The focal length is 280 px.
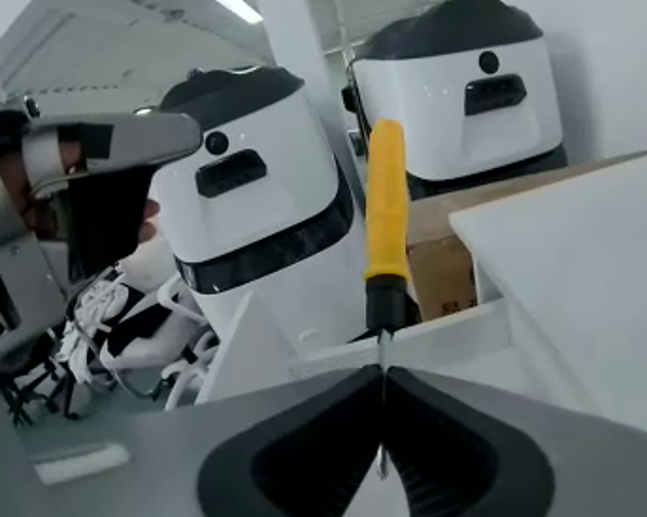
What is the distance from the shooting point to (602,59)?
0.39 metres

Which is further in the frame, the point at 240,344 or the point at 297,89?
the point at 297,89

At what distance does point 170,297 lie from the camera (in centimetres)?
92.0

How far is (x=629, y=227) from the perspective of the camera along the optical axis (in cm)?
14.4

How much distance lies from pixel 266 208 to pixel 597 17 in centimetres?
96.4

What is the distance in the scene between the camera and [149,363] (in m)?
0.95

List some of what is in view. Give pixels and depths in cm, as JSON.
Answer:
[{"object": "yellow-handled screwdriver", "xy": [387, 200], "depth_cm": 12.2}]

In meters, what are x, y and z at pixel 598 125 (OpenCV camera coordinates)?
(0.738, -0.359, 0.497)

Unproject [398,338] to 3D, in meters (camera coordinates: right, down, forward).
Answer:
(0.086, 0.095, 0.321)

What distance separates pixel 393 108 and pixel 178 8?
317.6 cm

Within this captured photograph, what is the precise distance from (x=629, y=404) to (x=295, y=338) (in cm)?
80.1

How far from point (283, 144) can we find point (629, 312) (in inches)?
26.42

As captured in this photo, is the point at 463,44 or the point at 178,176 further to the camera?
the point at 178,176

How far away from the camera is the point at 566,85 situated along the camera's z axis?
0.56 m

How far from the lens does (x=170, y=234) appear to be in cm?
71.5

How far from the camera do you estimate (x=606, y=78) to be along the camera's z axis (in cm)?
40.3

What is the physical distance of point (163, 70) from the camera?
360.2cm
